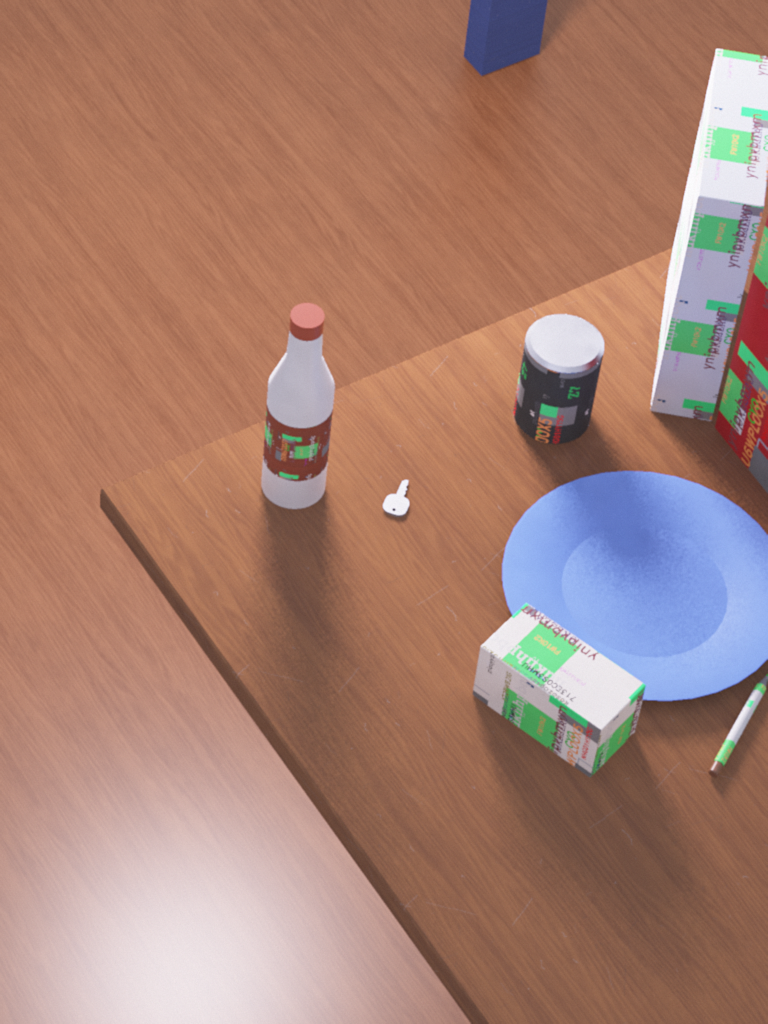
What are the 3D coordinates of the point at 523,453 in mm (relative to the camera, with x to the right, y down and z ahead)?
(133, -56, 2836)

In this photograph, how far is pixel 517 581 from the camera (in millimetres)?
2720

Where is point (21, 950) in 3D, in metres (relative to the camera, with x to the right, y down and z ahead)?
(-0.426, 0.515, 3.505)

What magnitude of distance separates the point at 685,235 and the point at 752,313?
3.94 inches

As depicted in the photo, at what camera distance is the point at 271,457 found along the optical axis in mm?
2731

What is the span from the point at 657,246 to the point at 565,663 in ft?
5.98

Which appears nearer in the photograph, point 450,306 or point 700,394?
point 700,394

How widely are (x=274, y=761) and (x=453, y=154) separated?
3.689ft

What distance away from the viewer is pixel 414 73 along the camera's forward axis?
4517mm

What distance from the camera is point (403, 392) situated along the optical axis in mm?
2874

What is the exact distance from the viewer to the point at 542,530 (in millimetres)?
2762

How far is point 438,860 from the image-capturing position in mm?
2539

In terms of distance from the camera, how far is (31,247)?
4226mm

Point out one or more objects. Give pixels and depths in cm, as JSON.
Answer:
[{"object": "bottle", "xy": [299, 416], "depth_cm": 267.1}, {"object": "key", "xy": [397, 502], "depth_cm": 278.1}]

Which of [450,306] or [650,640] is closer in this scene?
[650,640]

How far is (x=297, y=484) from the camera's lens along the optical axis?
9.004ft

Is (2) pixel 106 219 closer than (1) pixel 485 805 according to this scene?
No

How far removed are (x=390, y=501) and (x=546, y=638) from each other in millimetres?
252
